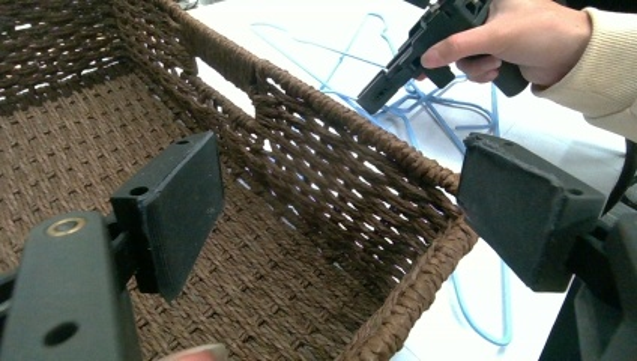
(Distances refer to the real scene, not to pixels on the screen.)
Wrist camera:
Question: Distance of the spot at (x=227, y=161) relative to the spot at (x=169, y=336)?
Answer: 14.1 centimetres

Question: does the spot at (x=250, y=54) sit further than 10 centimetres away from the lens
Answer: Yep

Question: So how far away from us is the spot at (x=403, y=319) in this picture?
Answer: 9.7 centimetres

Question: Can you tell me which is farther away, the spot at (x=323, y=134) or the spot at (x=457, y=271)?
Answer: The spot at (x=457, y=271)

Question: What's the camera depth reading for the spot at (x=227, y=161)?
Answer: 28.1 centimetres

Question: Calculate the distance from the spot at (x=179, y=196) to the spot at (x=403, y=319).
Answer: 7.2 centimetres

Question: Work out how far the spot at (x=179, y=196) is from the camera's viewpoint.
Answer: 8.0 centimetres

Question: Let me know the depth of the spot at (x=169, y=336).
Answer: 19.1 centimetres

